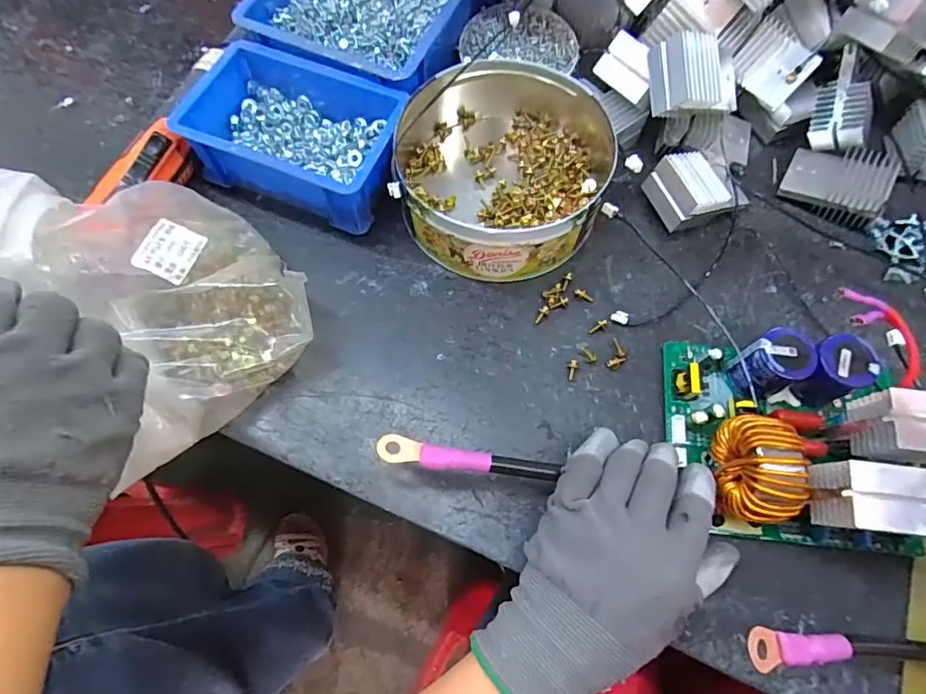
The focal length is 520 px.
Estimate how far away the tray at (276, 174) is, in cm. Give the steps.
Edge pixels: (168, 115), (383, 189)
Physical size ≈ 16.9 cm
Apparent size = √((383 − 168)² + (189 − 115)²) = 227 px
Distance = focal length × physical size / apparent size = 520 × 16.9 / 227 = 38.7 cm
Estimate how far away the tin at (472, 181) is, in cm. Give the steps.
Edge pixels: (393, 170), (615, 170)
Physical size ≈ 16.3 cm
Apparent size = 615 − 393 = 222 px
Distance = focal length × physical size / apparent size = 520 × 16.3 / 222 = 38.2 cm
